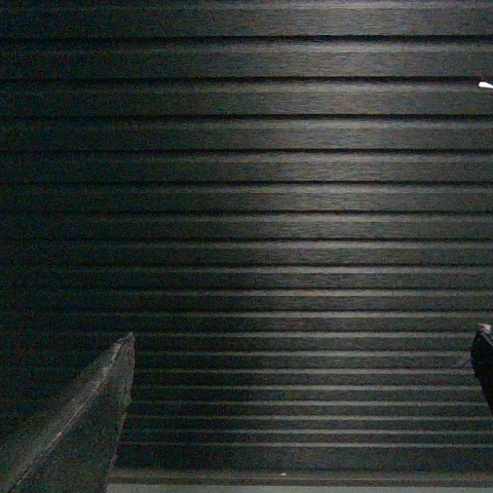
Q1. Fingertips to the small white fleck located at x=486, y=86, what's the distance?
(1) 0.167 meters
(2) 0.238 meters
A1. 2

